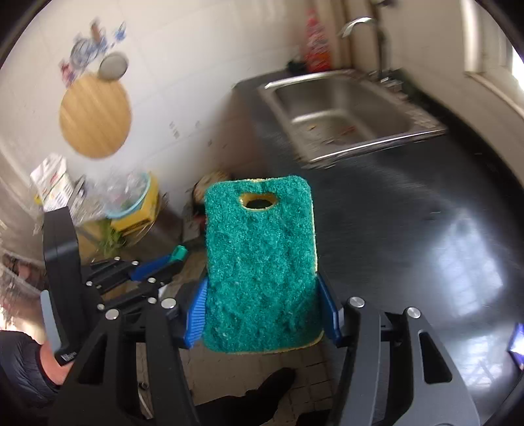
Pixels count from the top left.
The width across the sponge works out to 5.5 cm.
